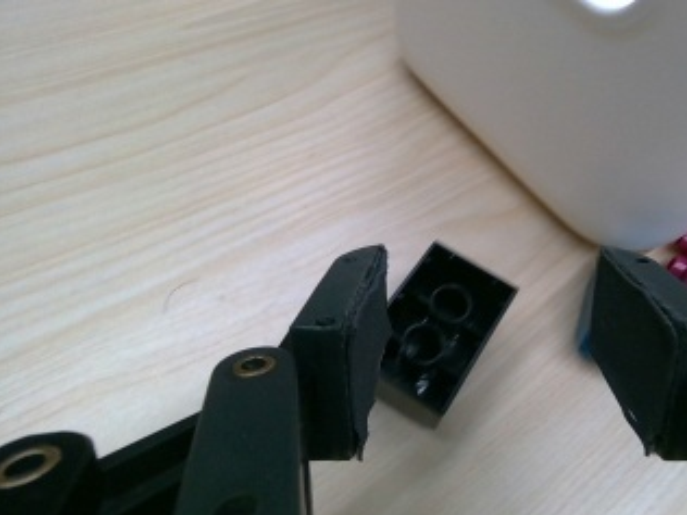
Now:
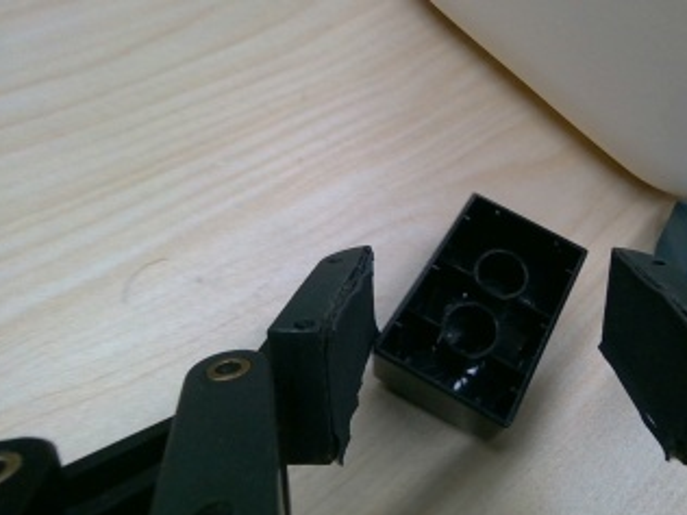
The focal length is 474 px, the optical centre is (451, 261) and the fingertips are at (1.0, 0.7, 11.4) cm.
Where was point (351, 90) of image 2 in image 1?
[350, 149]
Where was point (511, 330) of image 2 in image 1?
[458, 347]
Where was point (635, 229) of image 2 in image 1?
[572, 272]
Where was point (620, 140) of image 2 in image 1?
[559, 200]
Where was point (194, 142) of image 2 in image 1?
[224, 188]
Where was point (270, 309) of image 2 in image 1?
[276, 322]
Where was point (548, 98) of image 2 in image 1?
[507, 164]
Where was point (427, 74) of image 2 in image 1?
[413, 138]
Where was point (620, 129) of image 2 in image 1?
[558, 192]
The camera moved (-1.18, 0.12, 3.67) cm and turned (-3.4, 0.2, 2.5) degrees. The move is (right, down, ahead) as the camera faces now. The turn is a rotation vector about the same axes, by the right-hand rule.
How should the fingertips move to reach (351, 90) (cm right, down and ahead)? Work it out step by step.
In image 1: (350, 149)
Lens distortion: small
With the camera's turn undone = (350, 149) rotated by (3.4, -0.2, -2.5) degrees = (341, 123)
Parallax in y = 123 − 90 = 33 px
Pixels from centre = 123 − 261 = -138 px
Depth = (focal length × move down − pixels from centre × move ahead) / parallax = (474 × 0.12 − (-138) × 3.67) / 33 = (56.88 − (-506.46)) / 33 = 563.34 / 33 = 17.1 cm
Right of the camera = (x − centre x) × depth / focal length = (351 − 451) × 17.1 / 474 = -3.6 cm
Down from the camera = (y − centre y) × depth / focal length = (90 − 261) × 17.1 / 474 = -6.2 cm
Offset = (right, down, depth) − fingertips = (-3.6, -6.2, 17.1) − (1.0, 0.7, 11.4) = (-4.6, -6.9, 5.7) cm
Would closing now pinch that exact spot? no
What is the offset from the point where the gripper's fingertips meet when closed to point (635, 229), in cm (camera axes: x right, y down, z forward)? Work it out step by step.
In image 1: (572, 272)
Lens distortion: small
With the camera's turn undone = (572, 272) rotated by (3.4, -0.2, -2.5) degrees = (570, 239)
Parallax in x = 570 − 635 = -65 px
Pixels from centre = 570 − 451 = 119 px
Depth = (focal length × move right − pixels from centre × move ahead) / parallax = (474 × (-1.18) − 119 × 3.67) / (-65) = (-559.32 − 436.73) / (-65) = -996.05 / (-65) = 15.3 cm
Right of the camera = (x − centre x) × depth / focal length = (635 − 451) × 15.3 / 474 = 5.9 cm
Down from the camera = (y − centre y) × depth / focal length = (229 − 261) × 15.3 / 474 = -1.0 cm
Offset = (right, down, depth) − fingertips = (5.9, -1.0, 15.3) − (1.0, 0.7, 11.4) = (4.9, -1.7, 3.9) cm
Would closing now pinch that exact spot? no
